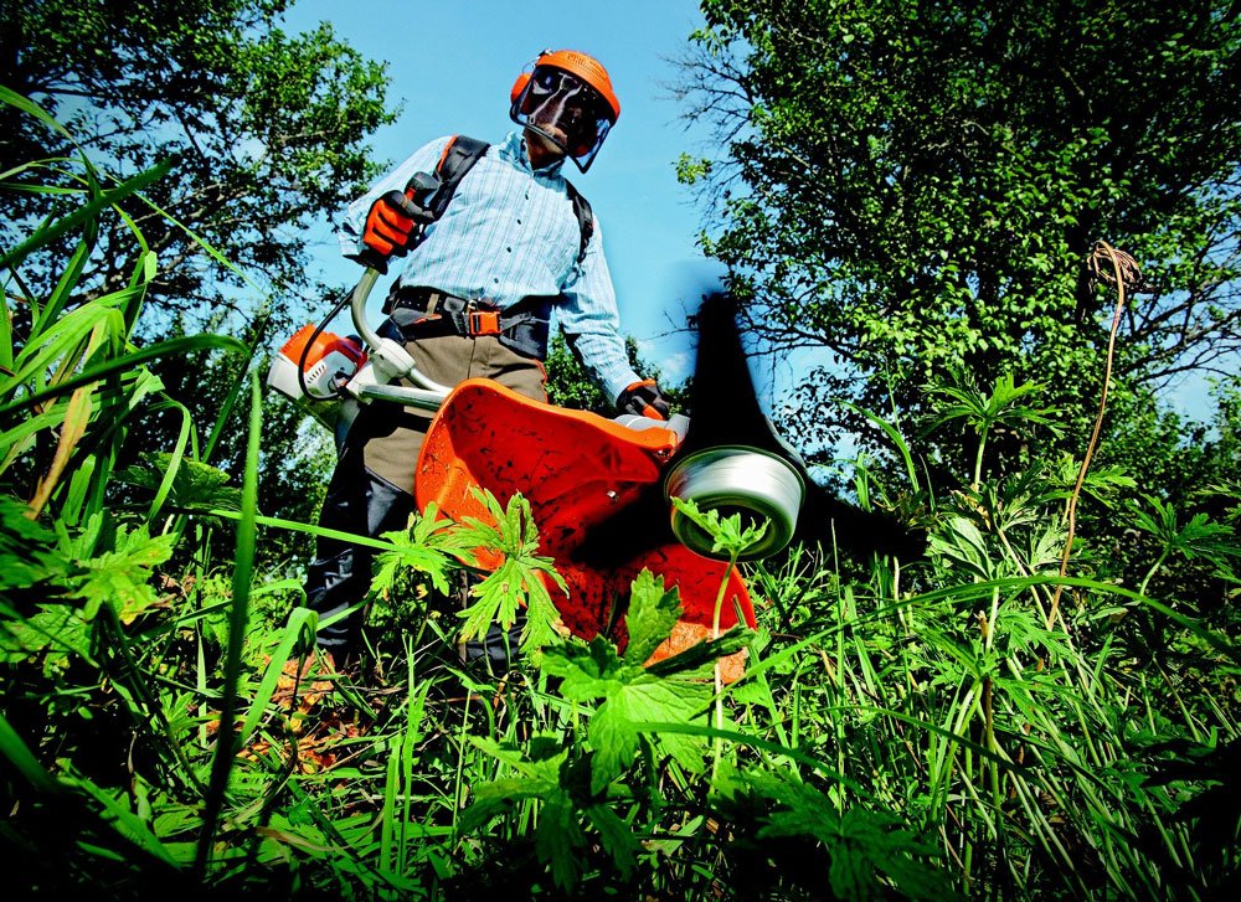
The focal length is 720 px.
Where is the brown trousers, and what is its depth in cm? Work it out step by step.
Location: (390, 479)
Opposite edges: (318, 640), (469, 340)
Apparent span = √((469 - 318)² + (640 - 340)²) = 336 px
Actual span ≈ 77.9 cm
Depth = focal length × actual span / apparent span = 720 × 77.9 / 336 = 166.9 cm
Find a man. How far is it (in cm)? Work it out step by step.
Location: (475, 308)
Opposite edges: (327, 650), (585, 55)
Apparent span = √((585 - 327)² + (650 - 55)²) = 649 px
Actual span ≈ 160.3 cm
Depth = focal length × actual span / apparent span = 720 × 160.3 / 649 = 177.8 cm
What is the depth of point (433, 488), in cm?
109.4
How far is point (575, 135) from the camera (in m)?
1.957
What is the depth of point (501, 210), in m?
1.835
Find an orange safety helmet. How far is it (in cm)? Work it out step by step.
Location: (566, 103)
Opposite edges: (534, 65), (602, 145)
Apparent span = √((602 - 534)² + (145 - 65)²) = 105 px
Actual span ≈ 28.3 cm
Depth = focal length × actual span / apparent span = 720 × 28.3 / 105 = 194.1 cm
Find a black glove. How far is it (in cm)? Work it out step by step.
Location: (387, 230)
Opposite edges: (372, 266), (402, 194)
Apparent span = √((402 - 372)² + (266 - 194)²) = 78 px
Actual span ≈ 16.2 cm
Depth = focal length × actual span / apparent span = 720 × 16.2 / 78 = 149.5 cm
